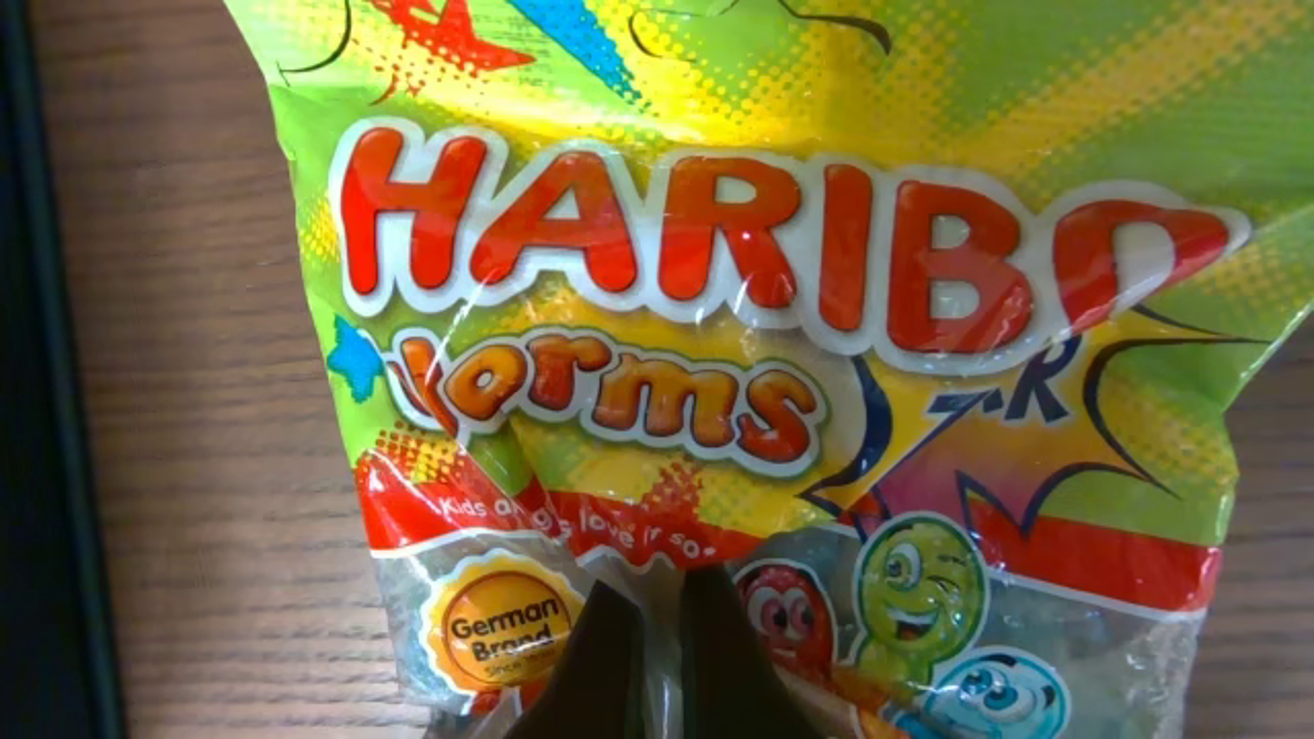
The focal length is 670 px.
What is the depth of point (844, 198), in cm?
8.7
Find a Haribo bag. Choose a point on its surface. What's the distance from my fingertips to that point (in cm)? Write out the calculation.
Where the fingertips would meet: at (649, 611), depth ≈ 9.5 cm
Haribo bag: at (809, 284), depth ≈ 8.5 cm
Ahead = object depth - fingertip depth = 8.5 - 9.5 = -1.0 cm
Right of the fingertips ≈ 2.1 cm
Down from the fingertips ≈ -4.5 cm
Distance = √(ahead² + right² + down²) = √((-1.0)² + 2.1² + (-4.5)²) = 5.1 cm
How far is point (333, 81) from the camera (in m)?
0.093
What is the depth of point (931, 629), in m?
0.089
